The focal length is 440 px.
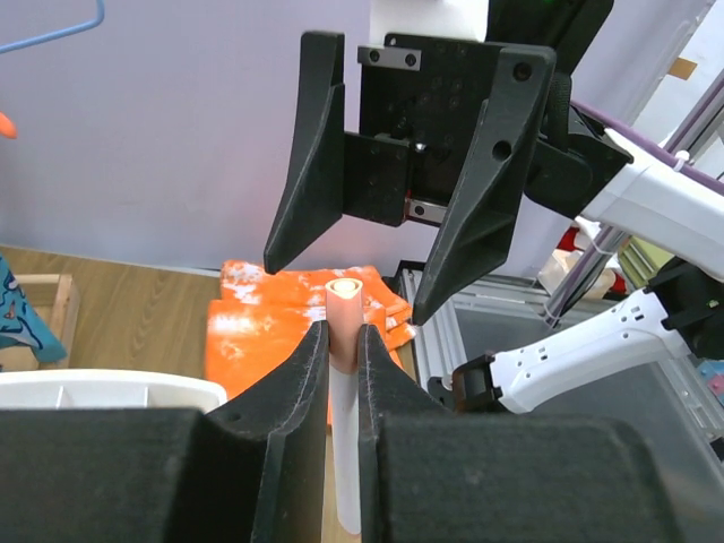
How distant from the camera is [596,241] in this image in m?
0.742

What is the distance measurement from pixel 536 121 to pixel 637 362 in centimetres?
36.5

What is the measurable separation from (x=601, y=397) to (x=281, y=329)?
55.3 cm

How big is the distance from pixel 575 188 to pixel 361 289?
0.218m

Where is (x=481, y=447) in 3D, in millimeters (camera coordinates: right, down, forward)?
(8, 12, 32)

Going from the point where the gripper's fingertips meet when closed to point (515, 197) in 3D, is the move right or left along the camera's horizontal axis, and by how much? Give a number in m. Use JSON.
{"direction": "right", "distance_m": 0.079}

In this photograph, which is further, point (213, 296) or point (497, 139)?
point (213, 296)

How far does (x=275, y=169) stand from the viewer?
0.700m

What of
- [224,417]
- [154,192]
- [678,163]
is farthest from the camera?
[154,192]

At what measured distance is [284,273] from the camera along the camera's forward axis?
2.349 ft

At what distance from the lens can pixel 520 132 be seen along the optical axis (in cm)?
18.7

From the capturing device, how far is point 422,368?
705mm

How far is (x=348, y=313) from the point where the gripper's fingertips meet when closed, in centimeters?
1.5

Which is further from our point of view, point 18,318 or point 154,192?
point 154,192

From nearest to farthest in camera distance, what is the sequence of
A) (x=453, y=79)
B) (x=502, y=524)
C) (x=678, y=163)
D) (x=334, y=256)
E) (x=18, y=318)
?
(x=502, y=524), (x=453, y=79), (x=678, y=163), (x=18, y=318), (x=334, y=256)

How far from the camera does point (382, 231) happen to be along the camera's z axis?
815 millimetres

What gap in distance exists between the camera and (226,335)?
2.022 feet

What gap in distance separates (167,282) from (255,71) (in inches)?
13.73

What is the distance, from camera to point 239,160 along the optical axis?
2.237ft

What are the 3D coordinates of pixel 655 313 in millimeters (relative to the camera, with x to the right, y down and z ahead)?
(285, 36, 430)

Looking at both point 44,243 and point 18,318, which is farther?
point 44,243

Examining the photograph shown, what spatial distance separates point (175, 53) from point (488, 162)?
53.8 cm

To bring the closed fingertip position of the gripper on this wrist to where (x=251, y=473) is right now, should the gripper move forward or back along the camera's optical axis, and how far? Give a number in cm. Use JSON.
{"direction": "back", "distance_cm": 9.9}

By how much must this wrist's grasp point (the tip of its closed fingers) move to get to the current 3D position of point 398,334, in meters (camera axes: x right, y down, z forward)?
(0.062, 0.075, 0.578)

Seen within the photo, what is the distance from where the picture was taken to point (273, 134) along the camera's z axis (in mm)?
660

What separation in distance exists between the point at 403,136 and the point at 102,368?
0.535m

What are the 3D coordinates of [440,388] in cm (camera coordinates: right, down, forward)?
(11.7, 17.2, 68.4)
